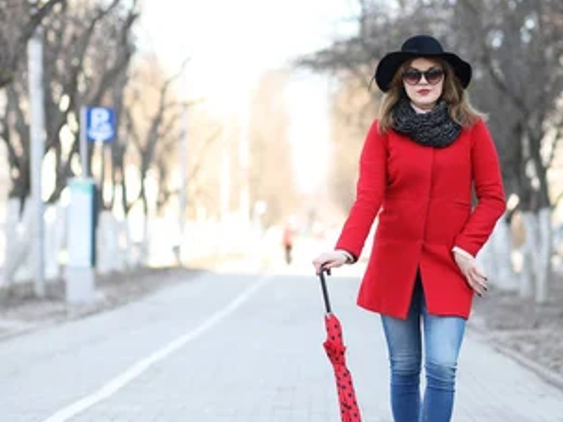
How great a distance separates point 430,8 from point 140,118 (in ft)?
136

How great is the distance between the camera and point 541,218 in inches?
1290

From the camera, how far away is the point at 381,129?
8084mm

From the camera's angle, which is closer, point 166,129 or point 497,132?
point 497,132

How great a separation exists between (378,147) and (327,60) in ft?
103

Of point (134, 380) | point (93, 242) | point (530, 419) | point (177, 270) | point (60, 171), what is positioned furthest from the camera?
point (177, 270)

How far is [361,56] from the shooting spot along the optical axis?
39.4 metres

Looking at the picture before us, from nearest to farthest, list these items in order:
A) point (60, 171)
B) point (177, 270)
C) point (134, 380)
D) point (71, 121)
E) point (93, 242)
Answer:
1. point (134, 380)
2. point (93, 242)
3. point (60, 171)
4. point (71, 121)
5. point (177, 270)

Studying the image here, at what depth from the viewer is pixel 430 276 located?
26.3 ft

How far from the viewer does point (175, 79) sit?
5534 centimetres

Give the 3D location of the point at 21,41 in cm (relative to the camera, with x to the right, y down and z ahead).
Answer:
(-369, -240, 2571)

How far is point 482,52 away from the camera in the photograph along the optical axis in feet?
104

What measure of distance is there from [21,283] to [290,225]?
28.3m

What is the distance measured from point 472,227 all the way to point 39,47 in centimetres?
2301

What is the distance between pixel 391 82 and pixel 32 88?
2249cm

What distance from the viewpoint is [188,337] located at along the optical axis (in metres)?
22.8

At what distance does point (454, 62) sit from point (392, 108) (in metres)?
0.35

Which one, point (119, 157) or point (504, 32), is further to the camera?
point (119, 157)

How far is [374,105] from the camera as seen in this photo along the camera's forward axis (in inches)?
1889

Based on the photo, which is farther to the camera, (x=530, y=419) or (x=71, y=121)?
(x=71, y=121)

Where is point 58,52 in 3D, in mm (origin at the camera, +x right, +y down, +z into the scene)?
(-4652, -3296, 37771)

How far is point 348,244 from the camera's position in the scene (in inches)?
314

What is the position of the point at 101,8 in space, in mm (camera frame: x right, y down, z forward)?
(-3923, -4408, 39371)
